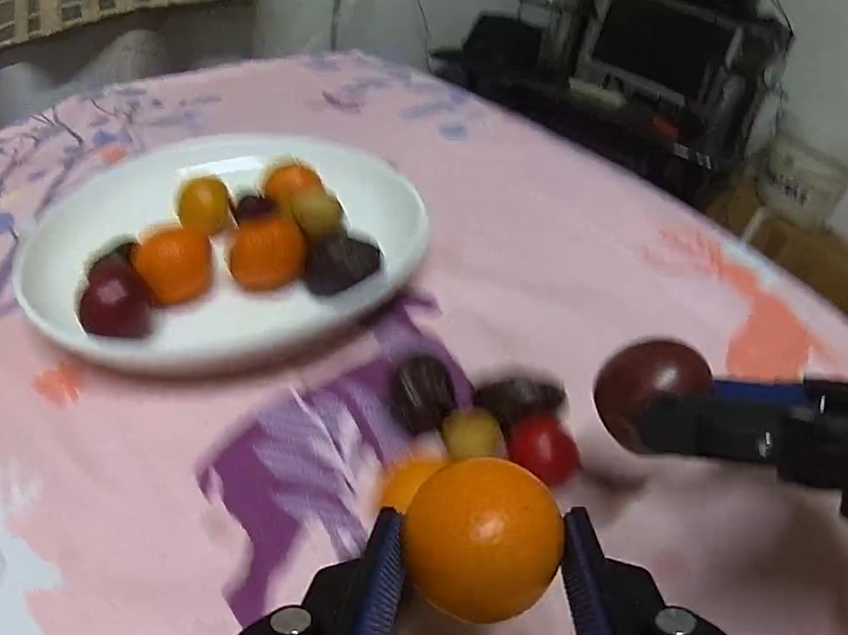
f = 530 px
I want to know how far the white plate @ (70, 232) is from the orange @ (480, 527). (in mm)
about 328 millimeters
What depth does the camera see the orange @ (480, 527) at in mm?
about 104 millimeters
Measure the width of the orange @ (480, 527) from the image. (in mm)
about 35 millimeters
